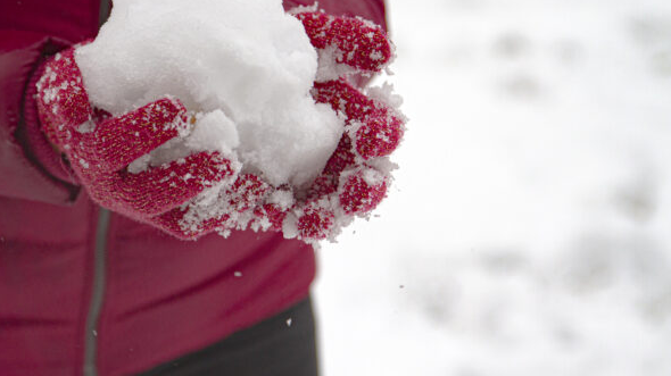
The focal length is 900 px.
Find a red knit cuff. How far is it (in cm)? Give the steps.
Pixel: (40, 138)
Edges: (29, 81), (56, 177)
Apparent span = sqrt((56 - 29)^2 + (177 - 81)^2) = 100 px
Actual span: about 7.2 cm
Depth = focal length * actual span / apparent span = 900 * 7.2 / 100 = 64.8 cm
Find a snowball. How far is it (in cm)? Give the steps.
Pixel: (216, 70)
Edges: (114, 9), (337, 141)
Apparent span = sqrt((337 - 114)^2 + (141 - 9)^2) = 259 px
Actual span: about 18.5 cm
Depth = focal length * actual span / apparent span = 900 * 18.5 / 259 = 64.3 cm
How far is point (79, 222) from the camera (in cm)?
76.2
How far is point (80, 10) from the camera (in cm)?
75.9
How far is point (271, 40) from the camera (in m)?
0.669
